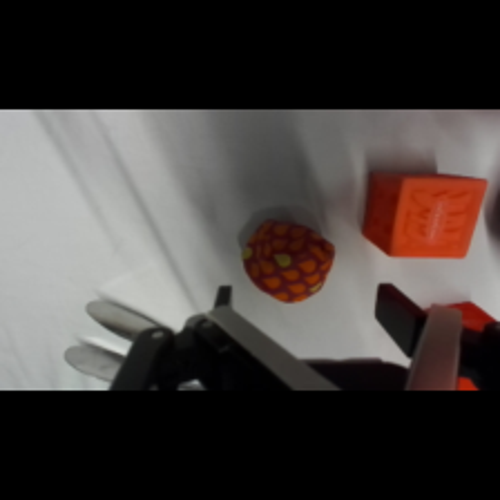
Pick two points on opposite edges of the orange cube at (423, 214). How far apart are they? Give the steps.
Actual size ≈ 5.8 cm
Edge pixels: (420, 256), (426, 174)
Apparent size = √((426 - 420)² + (256 - 174)²) = 82 px
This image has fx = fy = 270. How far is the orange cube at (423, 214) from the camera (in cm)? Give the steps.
Depth = focal length × actual size / apparent size = 270 × 5.8 / 82 = 19.1 cm
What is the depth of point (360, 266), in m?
0.250
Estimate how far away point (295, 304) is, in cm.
26.3
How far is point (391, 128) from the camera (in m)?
0.210
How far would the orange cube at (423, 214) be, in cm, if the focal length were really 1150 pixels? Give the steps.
Depth = focal length × actual size / apparent size = 1150 × 5.8 / 82 = 81.3 cm
